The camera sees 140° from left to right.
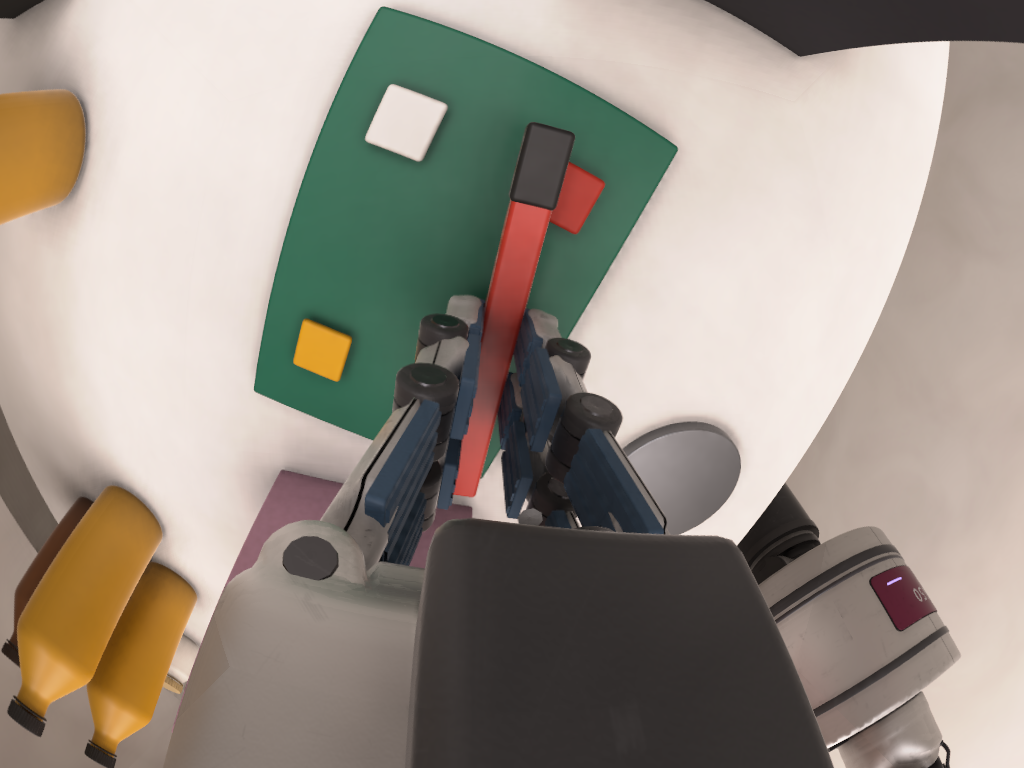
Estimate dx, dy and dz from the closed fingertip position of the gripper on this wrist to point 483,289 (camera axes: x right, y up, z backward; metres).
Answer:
(-0.005, 0.041, -0.029)

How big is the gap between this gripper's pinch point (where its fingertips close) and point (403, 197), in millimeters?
85

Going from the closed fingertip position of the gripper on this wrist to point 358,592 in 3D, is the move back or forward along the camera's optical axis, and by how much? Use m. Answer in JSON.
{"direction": "back", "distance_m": 0.105}

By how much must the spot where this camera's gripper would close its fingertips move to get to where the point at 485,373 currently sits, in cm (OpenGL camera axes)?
(-0.3, 0.3, -0.9)

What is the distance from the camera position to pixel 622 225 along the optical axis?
0.547 feet

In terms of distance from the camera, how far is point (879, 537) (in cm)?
41.1

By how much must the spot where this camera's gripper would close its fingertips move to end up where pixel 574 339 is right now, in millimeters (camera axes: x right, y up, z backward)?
(39, 22, -57)

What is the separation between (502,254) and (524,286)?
0.014 metres

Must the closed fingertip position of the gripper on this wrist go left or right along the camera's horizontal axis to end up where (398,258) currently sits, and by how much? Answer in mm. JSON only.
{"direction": "left", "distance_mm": 41}

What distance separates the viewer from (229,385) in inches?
8.23

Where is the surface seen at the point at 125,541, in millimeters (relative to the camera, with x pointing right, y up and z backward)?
(-322, -131, -224)

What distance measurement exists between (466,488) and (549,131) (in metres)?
0.151

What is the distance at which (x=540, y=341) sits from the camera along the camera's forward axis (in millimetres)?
133

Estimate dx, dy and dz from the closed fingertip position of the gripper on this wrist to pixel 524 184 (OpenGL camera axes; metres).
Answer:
(0.011, 0.063, 0.026)

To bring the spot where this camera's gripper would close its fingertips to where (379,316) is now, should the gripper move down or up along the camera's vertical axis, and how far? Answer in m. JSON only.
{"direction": "up", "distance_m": 0.030}

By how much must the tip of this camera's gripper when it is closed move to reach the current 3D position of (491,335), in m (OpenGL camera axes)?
(0.000, 0.017, -0.001)

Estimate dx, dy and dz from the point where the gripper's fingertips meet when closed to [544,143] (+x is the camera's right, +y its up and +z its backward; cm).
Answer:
(1.8, 7.5, 3.3)

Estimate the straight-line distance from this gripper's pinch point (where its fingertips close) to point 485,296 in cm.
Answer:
4.9

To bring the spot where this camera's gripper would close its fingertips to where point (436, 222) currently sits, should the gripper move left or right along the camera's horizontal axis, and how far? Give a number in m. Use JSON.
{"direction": "left", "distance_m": 0.024}
